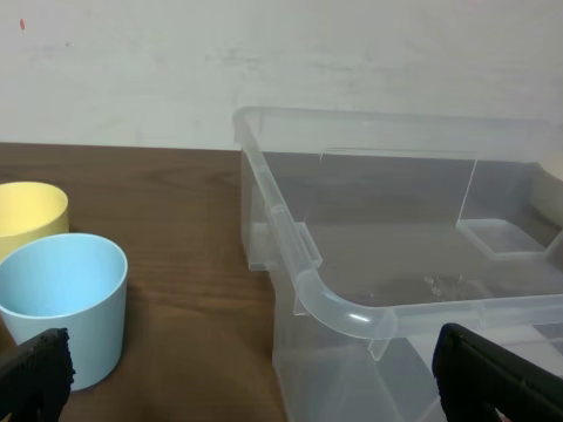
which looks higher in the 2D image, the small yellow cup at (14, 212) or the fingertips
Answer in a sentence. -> In the 2D image, the small yellow cup at (14, 212) appears higher than the fingertips.
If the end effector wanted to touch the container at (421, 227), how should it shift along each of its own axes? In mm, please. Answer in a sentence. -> Using the gripper's own axes, the move from the fingertips to the container at (421, 227) is 214 mm right, 148 mm down and 336 mm forward.
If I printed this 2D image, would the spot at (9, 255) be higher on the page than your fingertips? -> Yes.
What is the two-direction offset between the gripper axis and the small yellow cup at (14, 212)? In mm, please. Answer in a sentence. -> The sideways and vertical offset from the gripper's axis to the small yellow cup at (14, 212) is 191 mm left and 66 mm down.
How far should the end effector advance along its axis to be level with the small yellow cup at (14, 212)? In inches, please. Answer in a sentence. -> The approach-axis offset between the TCP and the small yellow cup at (14, 212) is 8.3 in.
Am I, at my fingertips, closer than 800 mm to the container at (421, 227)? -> Yes
